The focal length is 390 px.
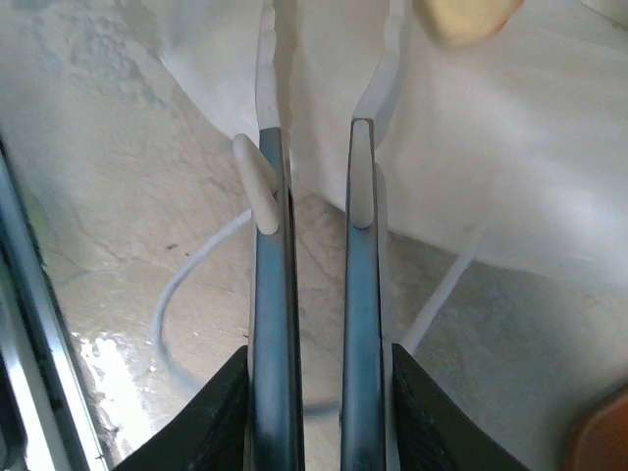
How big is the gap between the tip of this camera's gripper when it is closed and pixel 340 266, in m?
0.117

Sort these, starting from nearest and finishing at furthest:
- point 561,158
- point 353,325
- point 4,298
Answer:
point 353,325 → point 4,298 → point 561,158

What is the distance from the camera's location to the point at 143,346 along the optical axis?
18.9 cm

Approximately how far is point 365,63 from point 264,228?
16.7 centimetres

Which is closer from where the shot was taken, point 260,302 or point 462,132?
point 260,302

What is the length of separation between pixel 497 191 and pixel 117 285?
0.209 m

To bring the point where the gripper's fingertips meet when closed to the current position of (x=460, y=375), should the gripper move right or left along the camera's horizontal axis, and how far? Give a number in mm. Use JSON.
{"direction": "right", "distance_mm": 77}

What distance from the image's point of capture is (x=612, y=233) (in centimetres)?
20.1

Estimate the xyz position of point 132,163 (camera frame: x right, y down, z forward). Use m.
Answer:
(-0.099, -0.038, 0.209)

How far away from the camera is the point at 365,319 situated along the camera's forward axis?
0.084 m

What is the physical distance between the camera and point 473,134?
217 mm

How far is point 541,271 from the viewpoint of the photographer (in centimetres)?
22.2

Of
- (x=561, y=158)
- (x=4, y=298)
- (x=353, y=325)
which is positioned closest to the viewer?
(x=353, y=325)

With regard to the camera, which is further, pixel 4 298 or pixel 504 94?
pixel 504 94

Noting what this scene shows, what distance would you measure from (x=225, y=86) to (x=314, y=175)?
7.3cm

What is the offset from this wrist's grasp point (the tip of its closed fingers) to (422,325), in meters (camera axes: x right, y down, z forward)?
(0.058, 0.017, 0.114)

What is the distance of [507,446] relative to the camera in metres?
0.200

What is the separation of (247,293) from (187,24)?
0.165 metres

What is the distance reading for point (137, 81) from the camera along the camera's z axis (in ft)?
0.725

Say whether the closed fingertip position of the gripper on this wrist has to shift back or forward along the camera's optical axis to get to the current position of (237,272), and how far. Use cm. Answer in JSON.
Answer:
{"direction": "forward", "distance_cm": 10.7}

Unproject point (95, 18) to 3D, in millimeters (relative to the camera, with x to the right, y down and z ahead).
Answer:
(-130, -128, 227)

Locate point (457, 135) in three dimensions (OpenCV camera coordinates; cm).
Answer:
(8.1, -5.5, 21.7)

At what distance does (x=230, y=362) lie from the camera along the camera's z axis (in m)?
0.082

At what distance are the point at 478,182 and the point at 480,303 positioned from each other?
6.9 cm

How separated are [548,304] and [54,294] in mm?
268

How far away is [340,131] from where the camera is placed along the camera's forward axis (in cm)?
21.4

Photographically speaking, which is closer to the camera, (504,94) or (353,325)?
(353,325)
